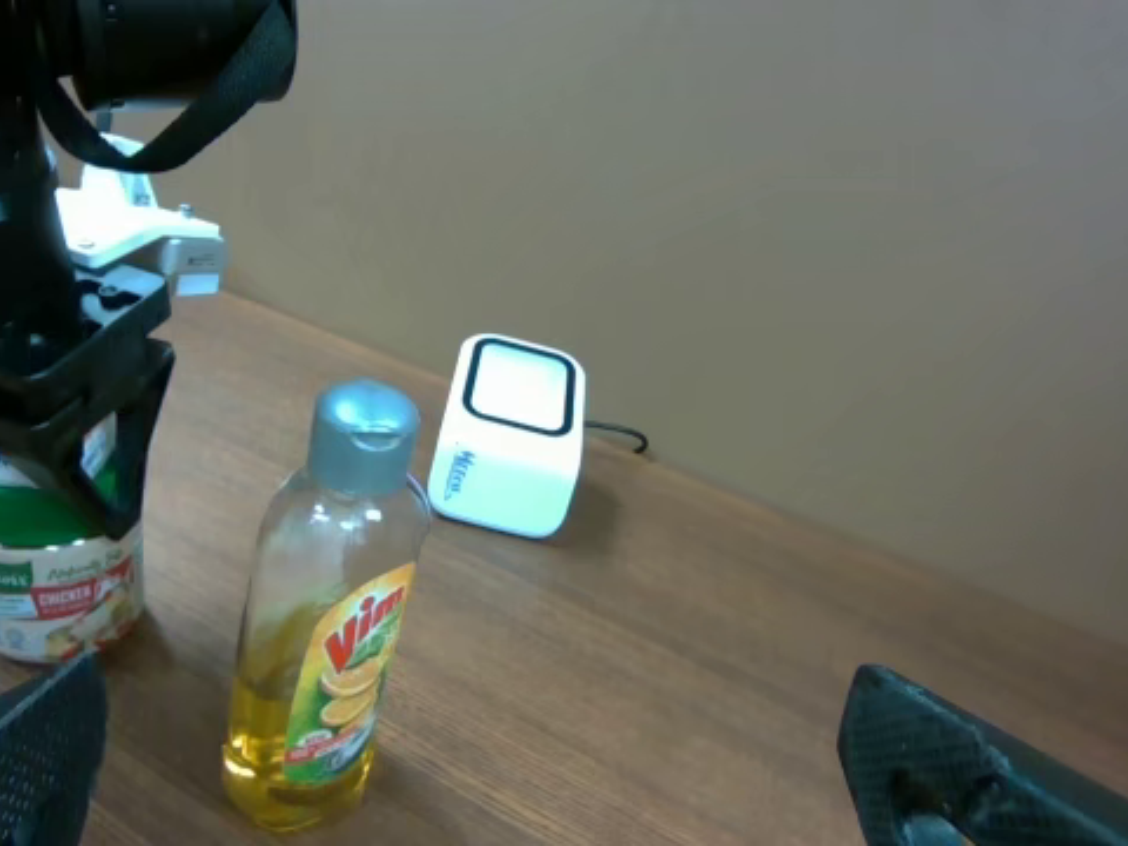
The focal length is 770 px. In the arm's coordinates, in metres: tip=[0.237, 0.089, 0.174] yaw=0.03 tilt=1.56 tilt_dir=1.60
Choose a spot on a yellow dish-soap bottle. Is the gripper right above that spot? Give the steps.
Yellow dish-soap bottle: pixel (332, 635)
Going straight down, the gripper lands: below the picture
Error right in the picture ≈ -0.022 m
Error up in the picture ≈ 0.113 m
Picture right, in the arm's axes = (cos(yaw), sin(yaw)) = (cos(0.03), sin(0.03)) = (1.000, 0.030)
Picture up, in the arm's axes = (-sin(yaw), cos(yaw)) = (-0.030, 1.000)
Move = error right × picture right + error up × picture up = -0.022 × (1.000, 0.030) + 0.113 × (-0.030, 1.000) = (-0.025, 0.112) m
New position = tip + move = (0.237, 0.089) + (-0.025, 0.112) = (0.212, 0.201) m
Distance to move = √((-0.025)² + 0.112²) = 0.115 m
Lined up (within 0.02 m)? 0.115 ≥ 0.02, so no
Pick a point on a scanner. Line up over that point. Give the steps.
Scanner: pixel (508, 435)
Going straight down, the gripper lands: below the picture
Error right in the picture ≈ 0.050 m
Error up in the picture ≈ 0.348 m
Picture right, in the arm's axes = (cos(yaw), sin(yaw)) = (cos(0.03), sin(0.03)) = (1.000, 0.030)
Picture up, in the arm's axes = (-sin(yaw), cos(yaw)) = (-0.030, 1.000)
Move = error right × picture right + error up × picture up = 0.050 × (1.000, 0.030) + 0.348 × (-0.030, 1.000) = (0.040, 0.349) m
New position = tip + move = (0.237, 0.089) + (0.040, 0.349) = (0.277, 0.438) m
Distance to move = √(0.040² + 0.349²) = 0.351 m
Lined up before moving (within 0.02 m)? 0.351 ≥ 0.02, so no
